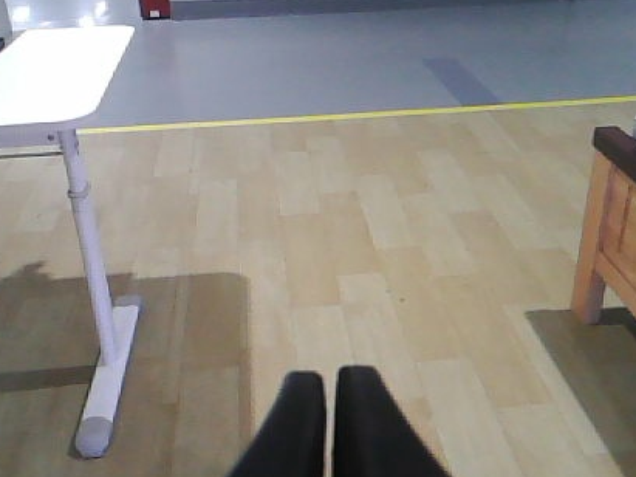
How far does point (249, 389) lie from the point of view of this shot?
1.54m
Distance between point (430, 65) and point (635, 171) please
2.23m
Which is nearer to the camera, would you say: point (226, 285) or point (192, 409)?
point (192, 409)
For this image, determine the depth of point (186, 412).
1.49m
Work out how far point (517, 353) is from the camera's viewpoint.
1.62m
